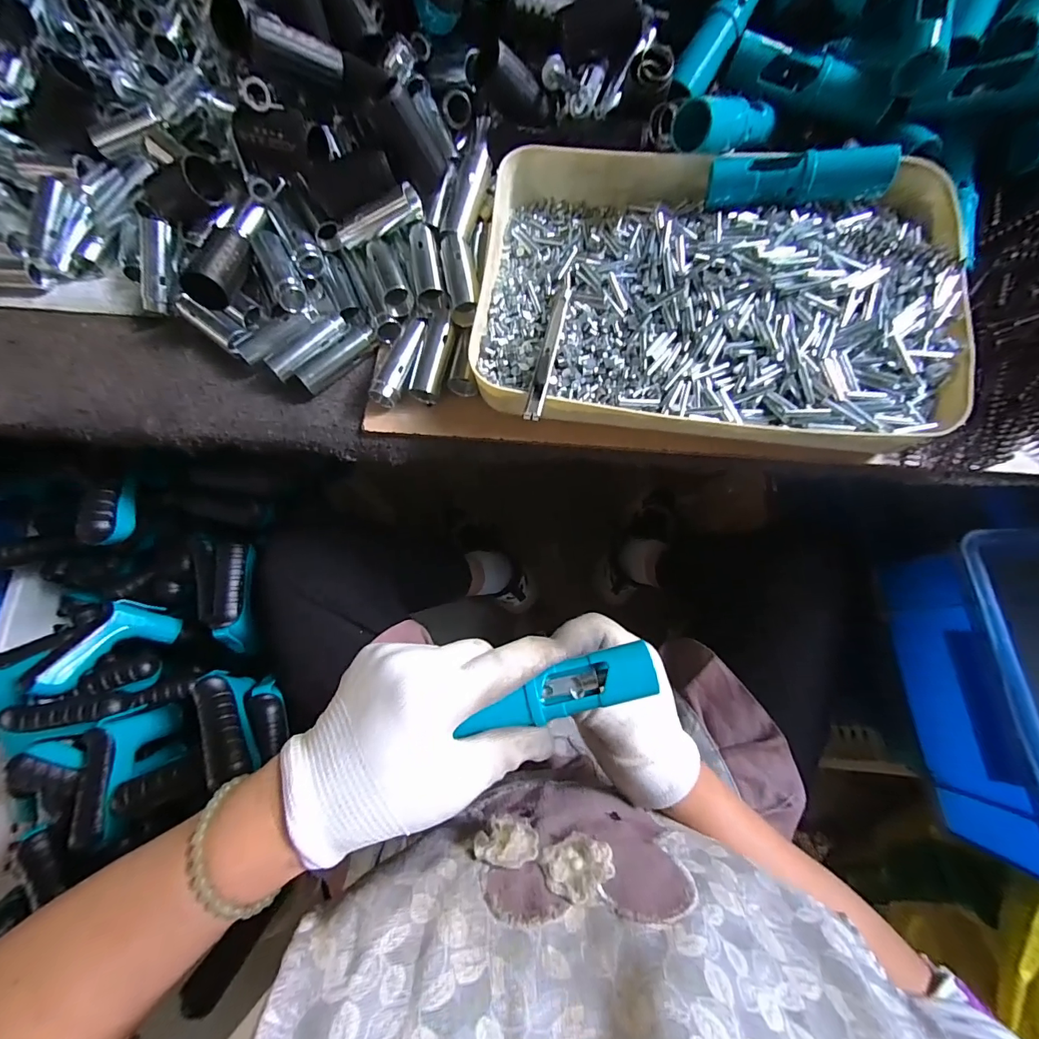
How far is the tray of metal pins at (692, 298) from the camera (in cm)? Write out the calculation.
Endpoints: (476, 301), (971, 317)
Actual size ≈ 36.5 cm
Apparent size = √((971 − 476)² + (317 − 301)²) = 495 px
Focal length ≈ 440 px
Distance from the camera = focal length × actual size ÷ apparent size = 440 × 36.5 ÷ 495 = 32.4 cm
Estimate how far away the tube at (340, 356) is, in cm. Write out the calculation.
Endpoints: (302, 385), (373, 331)
Actual size ≈ 7.2 cm
Apparent size = √((373 − 302)² + (385 − 331)²) = 89 px
Distance from the camera = focal length × actual size ÷ apparent size = 440 × 7.2 ÷ 89 = 35.6 cm
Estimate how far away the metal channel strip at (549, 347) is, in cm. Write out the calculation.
Endpoints: (568, 274), (531, 420)
Actual size ≈ 10.5 cm
Apparent size = √((568 − 531)² + (420 − 274)²) = 151 px
Distance from the camera = focal length × actual size ÷ apparent size = 440 × 10.5 ÷ 151 = 30.6 cm
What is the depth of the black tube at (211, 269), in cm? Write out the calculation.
Endpoints: (242, 237), (195, 302)
Actual size ≈ 6.4 cm
Apparent size = √((242 − 195)² + (302 − 237)²) = 80 px
Distance from the camera = focal length × actual size ÷ apparent size = 440 × 6.4 ÷ 80 = 35.2 cm
